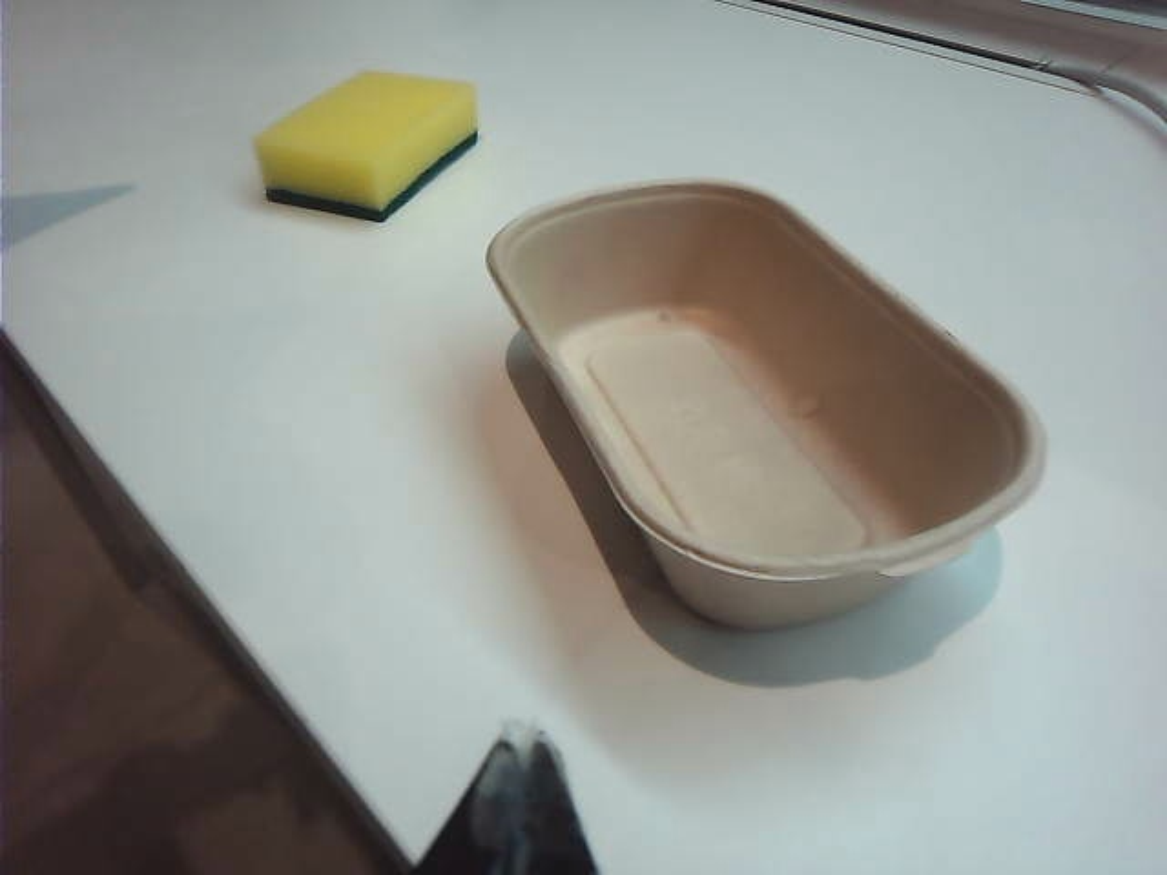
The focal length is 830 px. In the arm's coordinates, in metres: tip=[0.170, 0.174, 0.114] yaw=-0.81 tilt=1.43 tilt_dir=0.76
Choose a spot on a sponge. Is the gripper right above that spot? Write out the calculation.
Sponge: at (354, 154)
Where the gripper would land: below the image
Error right in the image ≈ -0.109 m
Error up in the image ≈ 0.326 m
Image right, in the arm's axes = (cos(yaw), sin(yaw)) = (cos(-0.81), sin(-0.81)) = (0.689, -0.724)
Image up, in the arm's axes = (-sin(yaw), cos(yaw)) = (0.724, 0.689)
Move = error right * image right + error up * image up = -0.109 * (0.689, -0.724) + 0.326 * (0.724, 0.689) = (0.161, 0.304) m
Goal = tip + move = (0.170, 0.174) + (0.161, 0.304) = (0.331, 0.478) m
Distance to move = sqrt(0.161^2 + 0.304^2) = 0.344 m
Lined up (within 0.02 m)? 0.344 >= 0.02, so no
